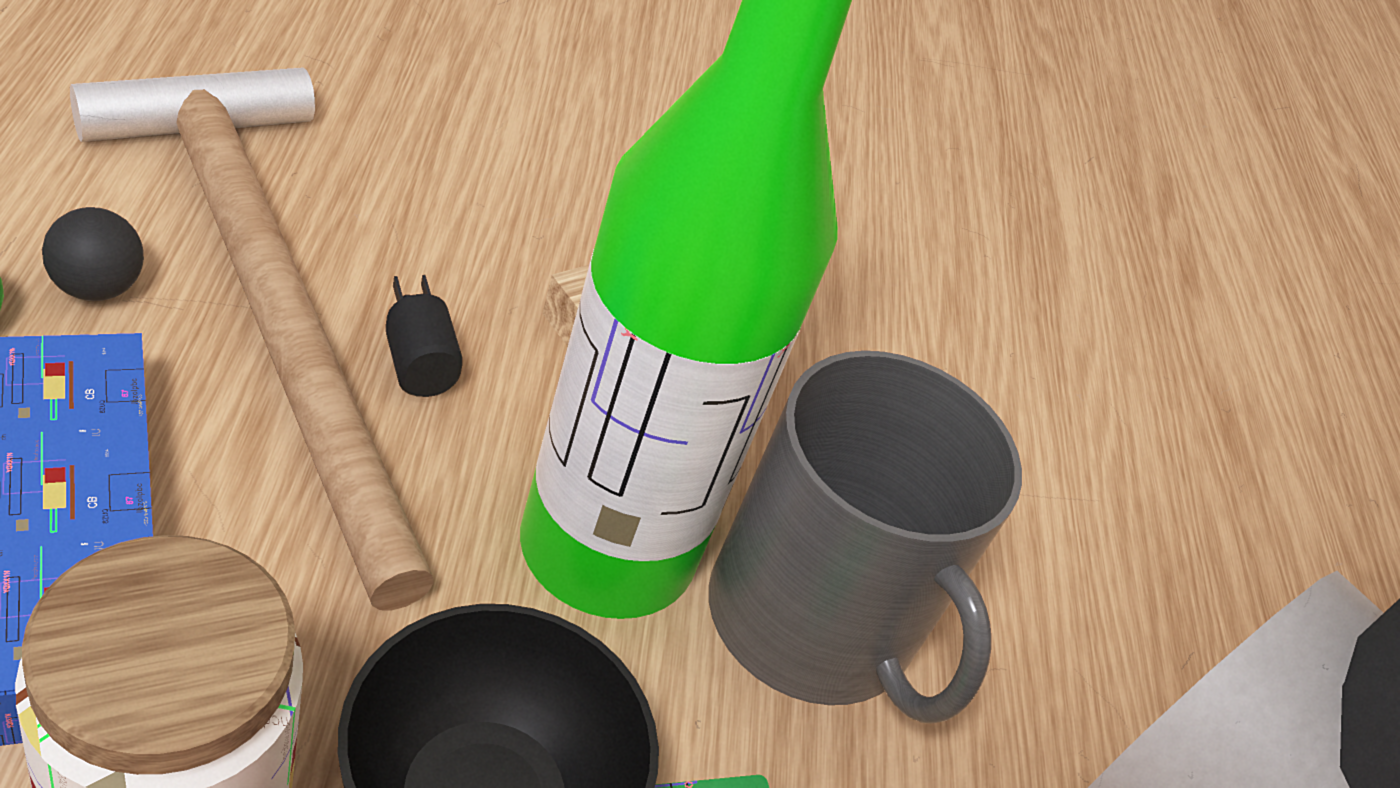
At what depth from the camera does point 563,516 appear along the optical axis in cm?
52.8

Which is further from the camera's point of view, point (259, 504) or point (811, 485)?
point (259, 504)

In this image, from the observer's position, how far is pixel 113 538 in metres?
0.488

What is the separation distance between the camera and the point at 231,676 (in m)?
0.370

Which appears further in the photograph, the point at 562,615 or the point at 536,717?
the point at 562,615

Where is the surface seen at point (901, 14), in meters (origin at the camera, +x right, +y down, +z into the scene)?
(0.138, -0.260, 0.954)

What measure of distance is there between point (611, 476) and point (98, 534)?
18.0 cm

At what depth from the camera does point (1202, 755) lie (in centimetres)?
33.2

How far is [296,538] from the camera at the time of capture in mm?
546

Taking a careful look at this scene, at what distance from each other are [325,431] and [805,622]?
205 millimetres

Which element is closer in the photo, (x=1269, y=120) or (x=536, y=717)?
(x=536, y=717)

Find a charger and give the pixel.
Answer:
(423, 342)

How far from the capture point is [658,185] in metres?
0.427

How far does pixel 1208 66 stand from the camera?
1.018m

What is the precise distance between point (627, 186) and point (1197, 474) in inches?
15.80

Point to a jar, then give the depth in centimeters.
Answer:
(161, 671), 36.5 centimeters

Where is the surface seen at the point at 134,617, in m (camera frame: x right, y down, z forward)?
(-0.152, 0.060, 0.374)

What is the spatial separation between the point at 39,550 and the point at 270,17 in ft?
1.289

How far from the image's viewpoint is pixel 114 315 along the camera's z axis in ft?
1.966
